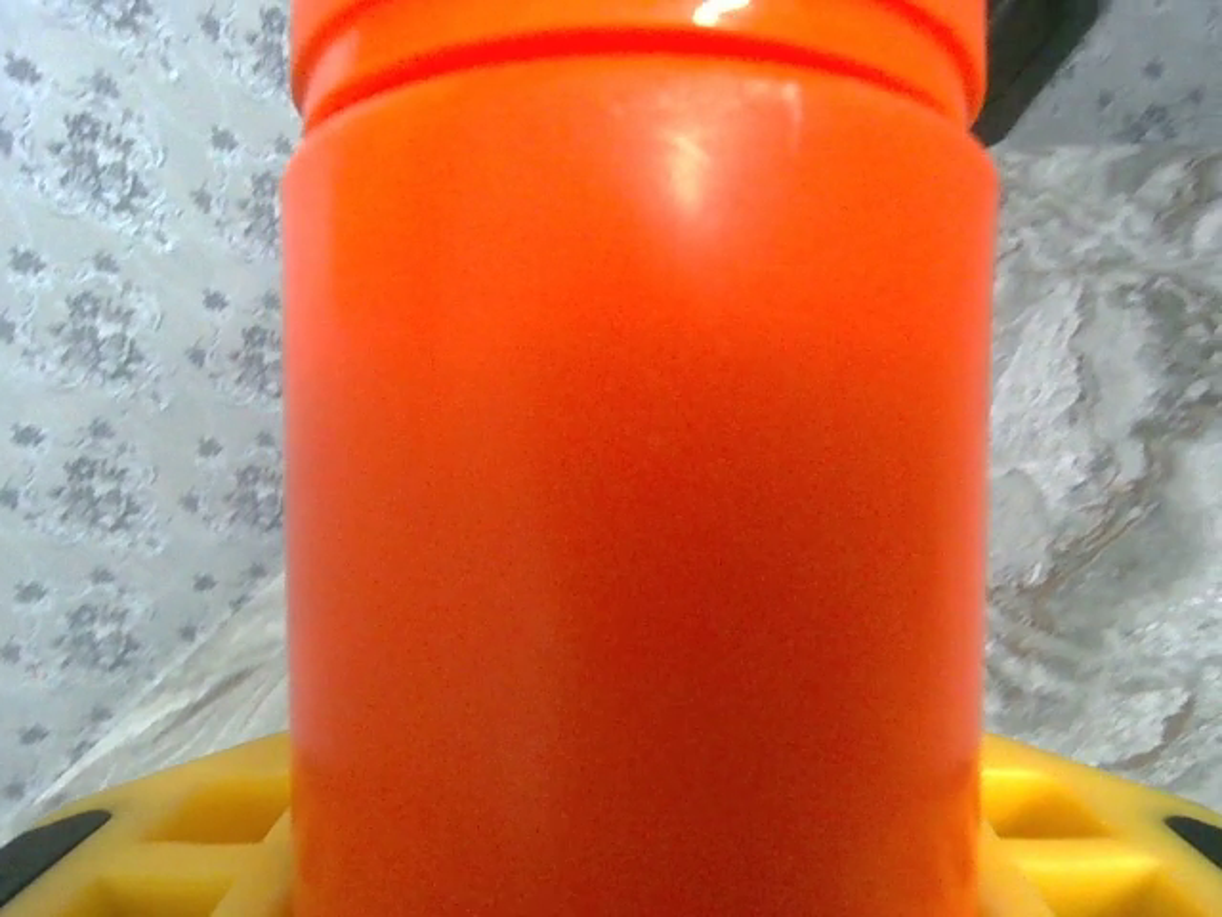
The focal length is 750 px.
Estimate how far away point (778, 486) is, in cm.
4.6
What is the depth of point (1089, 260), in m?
0.404
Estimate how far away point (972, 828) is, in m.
0.057
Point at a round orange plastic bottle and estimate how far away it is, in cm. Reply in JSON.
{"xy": [642, 262], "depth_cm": 4.4}
